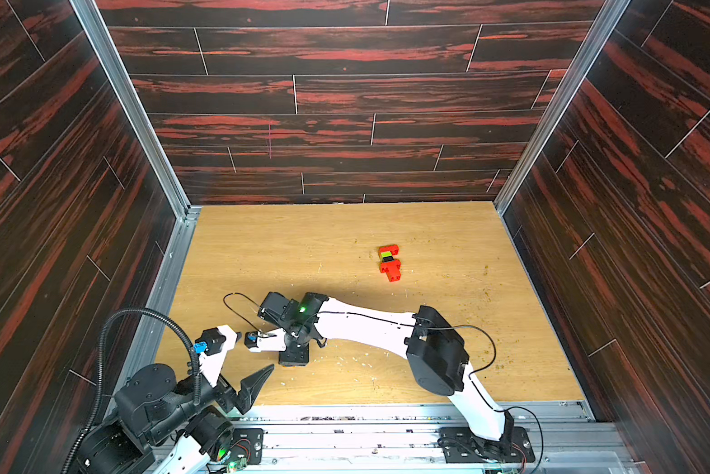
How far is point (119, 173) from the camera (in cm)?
89.1
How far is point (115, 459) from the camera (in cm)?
43.0
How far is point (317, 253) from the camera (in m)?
1.11
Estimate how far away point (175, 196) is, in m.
1.18
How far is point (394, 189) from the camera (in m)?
1.20
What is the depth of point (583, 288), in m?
0.86
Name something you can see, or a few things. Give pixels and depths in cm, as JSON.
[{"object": "black corrugated left hose", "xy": [165, 322], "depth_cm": 47.7}]
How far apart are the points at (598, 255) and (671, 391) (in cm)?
30.3
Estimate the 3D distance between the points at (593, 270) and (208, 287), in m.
1.05
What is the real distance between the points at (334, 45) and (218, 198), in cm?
67.5
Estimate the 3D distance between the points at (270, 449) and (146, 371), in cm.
43.9
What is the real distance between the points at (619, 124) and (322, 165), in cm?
76.0
